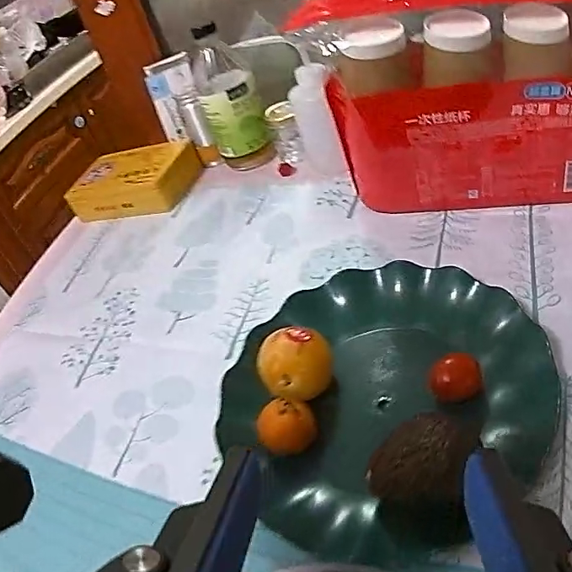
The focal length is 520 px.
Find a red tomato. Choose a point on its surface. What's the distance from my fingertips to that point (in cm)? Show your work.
Where the fingertips would meet: at (366, 468), depth ≈ 12.9 cm
Red tomato: at (455, 379), depth ≈ 34.2 cm
Forward = object depth - fingertip depth = 34.2 - 12.9 = 21.3 cm
Right of the fingertips ≈ 6.1 cm
Down from the fingertips ≈ -0.1 cm
Straight-line distance = √(forward² + right² + down²) = √(21.3² + 6.1² + (-0.1)²) = 22.2 cm
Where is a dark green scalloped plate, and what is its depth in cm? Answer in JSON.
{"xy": [390, 322], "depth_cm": 41.1}
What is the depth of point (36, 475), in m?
0.387
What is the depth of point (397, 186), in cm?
47.6
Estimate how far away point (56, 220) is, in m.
1.377
